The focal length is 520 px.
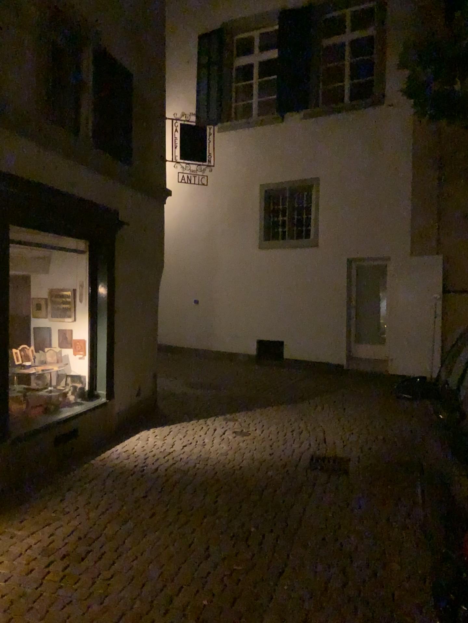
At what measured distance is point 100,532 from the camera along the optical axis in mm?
3373

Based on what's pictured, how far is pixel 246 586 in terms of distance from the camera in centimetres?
285

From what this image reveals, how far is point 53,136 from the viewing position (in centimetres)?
447

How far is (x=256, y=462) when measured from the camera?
478 cm

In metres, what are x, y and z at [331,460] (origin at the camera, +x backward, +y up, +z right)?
(-4.96, -1.48, 0.94)

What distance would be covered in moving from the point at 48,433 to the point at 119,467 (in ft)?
2.27

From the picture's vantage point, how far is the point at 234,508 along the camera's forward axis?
3.87 meters

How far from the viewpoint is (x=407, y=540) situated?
11.2 ft

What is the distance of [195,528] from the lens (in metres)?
3.52

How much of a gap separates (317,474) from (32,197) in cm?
339

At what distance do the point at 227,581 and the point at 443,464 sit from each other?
1460 millimetres

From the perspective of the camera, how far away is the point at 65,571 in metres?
2.91

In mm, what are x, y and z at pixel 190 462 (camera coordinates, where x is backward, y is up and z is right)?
(-4668, -1420, -385)

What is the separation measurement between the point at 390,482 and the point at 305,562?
5.14 ft

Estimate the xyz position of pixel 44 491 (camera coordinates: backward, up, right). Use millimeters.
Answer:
(-3953, -1425, -1439)

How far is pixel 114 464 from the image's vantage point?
4.54m
